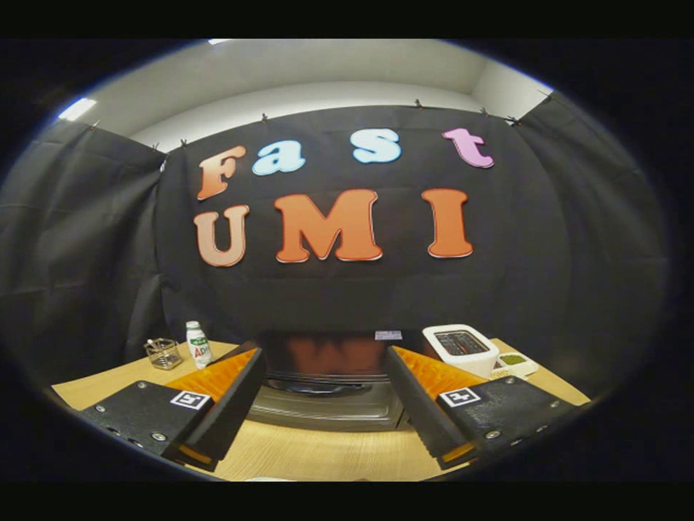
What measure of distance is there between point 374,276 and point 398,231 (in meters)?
0.180

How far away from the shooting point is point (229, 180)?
0.828 metres

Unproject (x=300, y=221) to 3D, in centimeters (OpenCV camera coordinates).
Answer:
(-15.5, -15.4, 77.7)

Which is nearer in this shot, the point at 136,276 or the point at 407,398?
the point at 407,398

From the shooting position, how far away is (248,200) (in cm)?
81.2

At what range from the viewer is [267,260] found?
79.3cm

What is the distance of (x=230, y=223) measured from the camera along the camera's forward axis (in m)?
0.811

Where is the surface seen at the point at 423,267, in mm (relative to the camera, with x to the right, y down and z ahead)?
(248, 23, 732)

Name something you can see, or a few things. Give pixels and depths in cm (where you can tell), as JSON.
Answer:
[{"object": "white box-shaped appliance", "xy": [462, 348], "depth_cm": 36.2}, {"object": "clear glass container", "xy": [163, 352]}, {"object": "wooden table", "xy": [320, 451]}, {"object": "toaster oven", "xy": [330, 386]}, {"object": "small white bottle", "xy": [197, 344], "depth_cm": 46.0}]

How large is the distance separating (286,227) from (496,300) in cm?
78.7

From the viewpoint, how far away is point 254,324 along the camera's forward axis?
797mm

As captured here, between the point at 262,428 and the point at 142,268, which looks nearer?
the point at 262,428

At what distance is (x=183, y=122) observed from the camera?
1248mm

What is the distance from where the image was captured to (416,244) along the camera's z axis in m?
0.736

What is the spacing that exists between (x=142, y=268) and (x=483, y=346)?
1.239 meters

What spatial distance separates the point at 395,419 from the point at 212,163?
1.170 meters

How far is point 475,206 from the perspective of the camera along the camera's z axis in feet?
2.353

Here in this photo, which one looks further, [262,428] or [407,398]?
[262,428]
